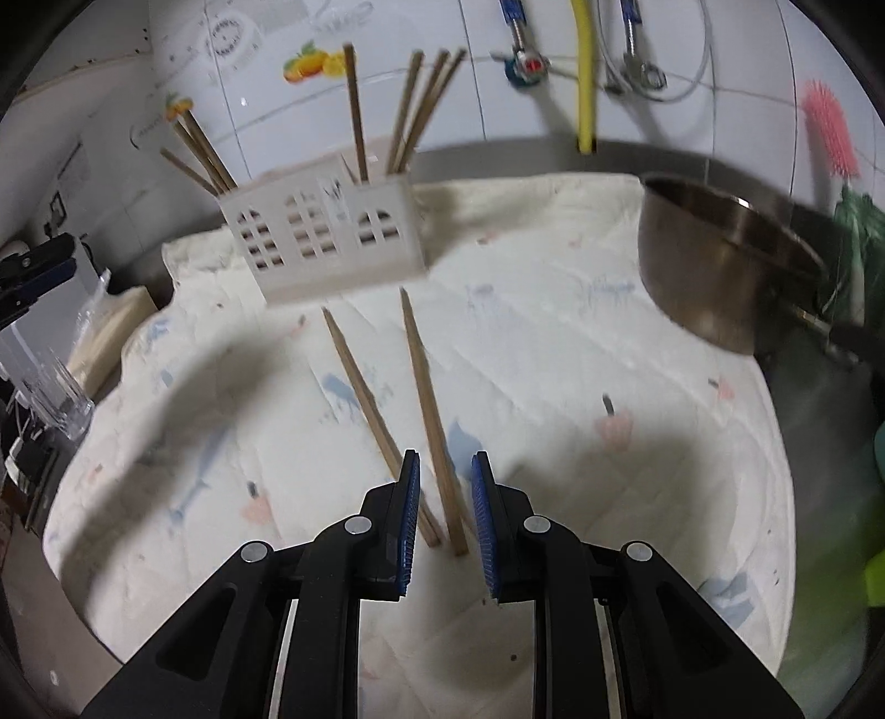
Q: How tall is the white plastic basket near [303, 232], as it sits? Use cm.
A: about 13.0cm
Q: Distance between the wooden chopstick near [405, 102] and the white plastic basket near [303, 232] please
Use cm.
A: about 15.6cm
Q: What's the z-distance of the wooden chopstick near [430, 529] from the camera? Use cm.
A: about 15.3cm
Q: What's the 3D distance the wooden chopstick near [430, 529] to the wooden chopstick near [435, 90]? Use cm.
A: about 28.6cm
